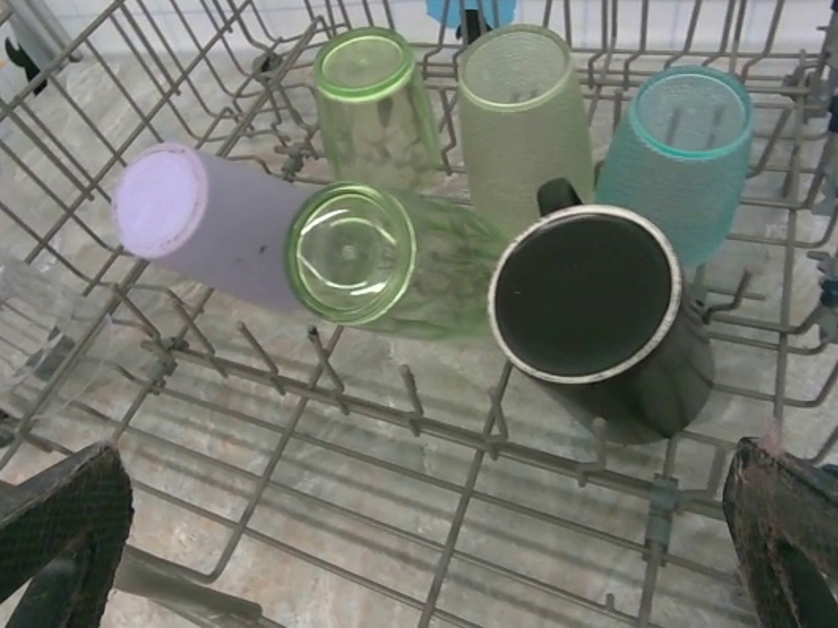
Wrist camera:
### From this vantage point, how far off is the black mug? Round it.
10 inches.

### Gripper aimed at the black mug, within 2 inches?
Nope.

### What's the remaining forward stroke to the green cup at (398, 264)? Round it.
6 inches.

### How much do the fingers need to go left or right to get in line with the matte lavender tumbler? Round it.
Left 4 inches.

### Is the green cup at (398, 264) leftward or rightward of the gripper?
Left.

### The matte lavender tumbler: how far in front of the fingers, along the direction the hand points? Round it.
8 inches.

